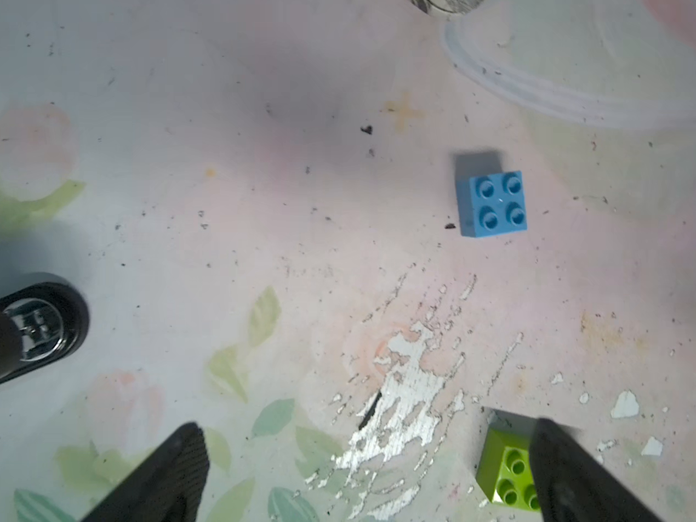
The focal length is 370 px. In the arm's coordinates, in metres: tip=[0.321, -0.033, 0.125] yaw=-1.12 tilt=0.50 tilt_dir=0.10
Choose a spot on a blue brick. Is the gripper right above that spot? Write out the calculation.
Blue brick: at (492, 212)
Going straight down, the gripper lands at: (329, 311)
Error right in the picture ≈ 0.086 m
Error up in the picture ≈ 0.052 m
Picture right, in the arm's axes = (cos(yaw), sin(yaw)) = (cos(-1.12), sin(-1.12)) = (0.436, -0.900)
Picture up, in the arm's axes = (-sin(yaw), cos(yaw)) = (0.900, 0.436)
Move = error right · picture right + error up · picture up = 0.086 · (0.436, -0.900) + 0.052 · (0.900, 0.436) = (0.084, -0.055) m
New position = tip + move = (0.321, -0.033) + (0.084, -0.055) = (0.405, -0.088) m
Distance to move = √(0.084² + (-0.055)²) = 0.100 m
Lined up (within 0.02 m)? 0.100 ≥ 0.02, so no
